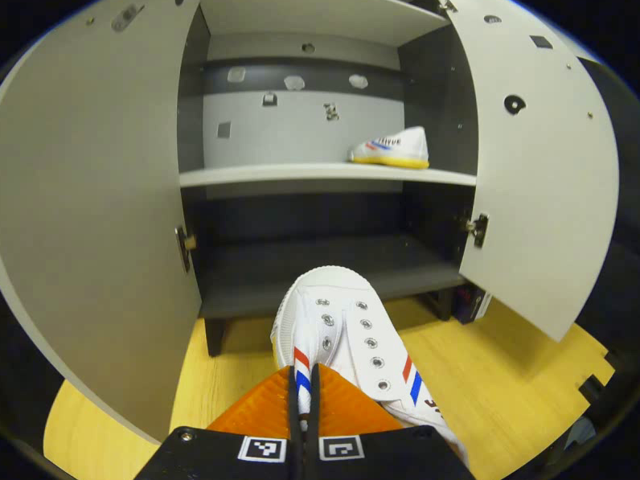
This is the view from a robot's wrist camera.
> Depth-wise, which is further back, the cabinet near (311,174) or point (366,75)?
point (366,75)
> What's the depth to point (224,382)?
30.9 centimetres
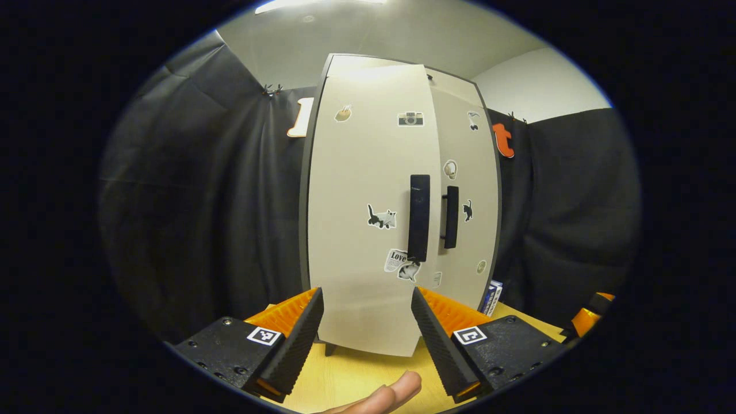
> Depth-wise, which is further back, point (498,123) or point (344,88)?
point (498,123)
> What's the depth to point (507,161)?
77.6 centimetres
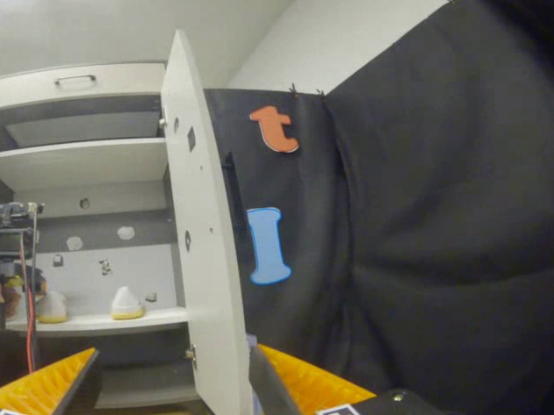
> Depth-wise, which is further back, the cabinet near (79,163) or point (267,177)?
point (267,177)
> What's the depth to point (351,139)?
129.1 centimetres
